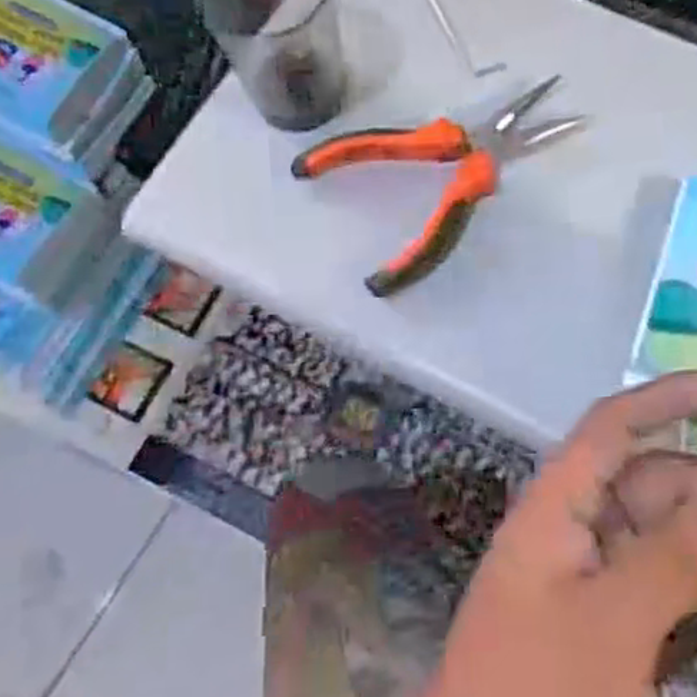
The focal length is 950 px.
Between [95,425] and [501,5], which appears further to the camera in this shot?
[95,425]

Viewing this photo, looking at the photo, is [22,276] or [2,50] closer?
[2,50]

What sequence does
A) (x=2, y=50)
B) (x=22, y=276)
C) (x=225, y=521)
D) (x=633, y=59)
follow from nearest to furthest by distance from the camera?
(x=633, y=59) → (x=2, y=50) → (x=22, y=276) → (x=225, y=521)

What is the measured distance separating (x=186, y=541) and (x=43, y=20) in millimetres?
602

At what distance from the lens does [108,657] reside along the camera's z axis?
1.159 metres

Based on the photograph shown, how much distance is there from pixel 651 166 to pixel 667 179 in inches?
0.43

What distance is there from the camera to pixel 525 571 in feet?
1.014

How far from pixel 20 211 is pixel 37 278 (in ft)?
0.334

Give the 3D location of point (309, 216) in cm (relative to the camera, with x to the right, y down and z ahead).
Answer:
(-1.9, -7.2, 50.8)

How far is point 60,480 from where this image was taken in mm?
1256

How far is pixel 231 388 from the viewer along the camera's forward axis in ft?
3.931

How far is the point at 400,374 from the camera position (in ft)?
1.634

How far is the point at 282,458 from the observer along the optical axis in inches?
46.46

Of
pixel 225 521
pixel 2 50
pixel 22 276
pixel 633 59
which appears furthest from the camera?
pixel 225 521

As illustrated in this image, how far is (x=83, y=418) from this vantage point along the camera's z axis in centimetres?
124.6

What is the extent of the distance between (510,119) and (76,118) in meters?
0.577

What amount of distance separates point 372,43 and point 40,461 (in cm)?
86.2

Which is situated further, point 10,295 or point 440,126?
point 10,295

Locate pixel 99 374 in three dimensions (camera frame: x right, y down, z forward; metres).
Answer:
(-0.298, 0.024, 1.223)

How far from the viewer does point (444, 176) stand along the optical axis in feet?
1.631

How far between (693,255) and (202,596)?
2.804ft

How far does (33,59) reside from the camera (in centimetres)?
90.2

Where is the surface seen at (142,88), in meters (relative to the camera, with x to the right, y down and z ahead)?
(-0.204, -0.263, 0.955)
